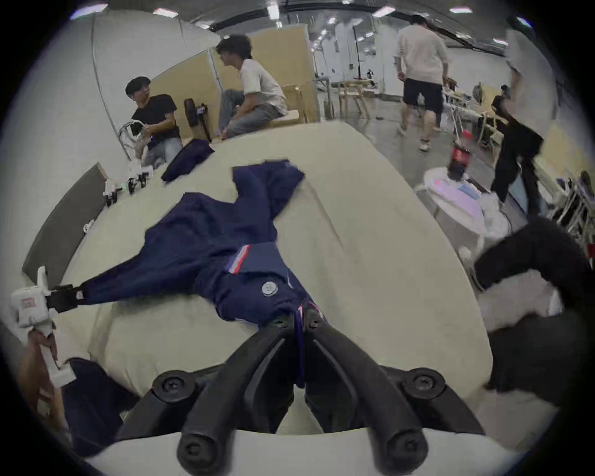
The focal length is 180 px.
- the spot at 425,319 depth estimate: 18.2 cm.
- the spot at 248,89 camera distance: 98.1 cm.
- estimated depth of the spot at 326,237: 30.2 cm.
- the spot at 397,139 camera range: 172.3 cm.
- the spot at 199,156 camera range: 68.1 cm.
- distance from the spot at 248,89 to the spot at 397,139: 176.1 cm.
